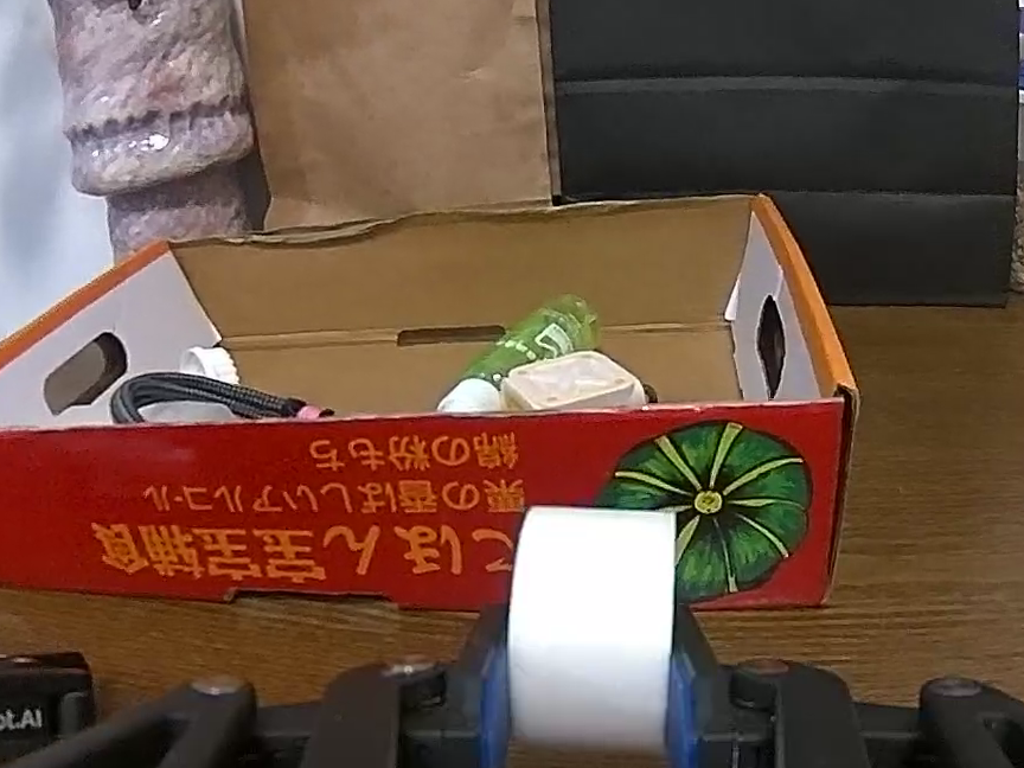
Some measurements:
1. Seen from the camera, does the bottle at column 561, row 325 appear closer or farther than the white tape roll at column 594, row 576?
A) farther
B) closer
A)
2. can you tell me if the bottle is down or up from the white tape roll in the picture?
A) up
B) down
A)
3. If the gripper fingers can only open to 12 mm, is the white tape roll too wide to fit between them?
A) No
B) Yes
B)
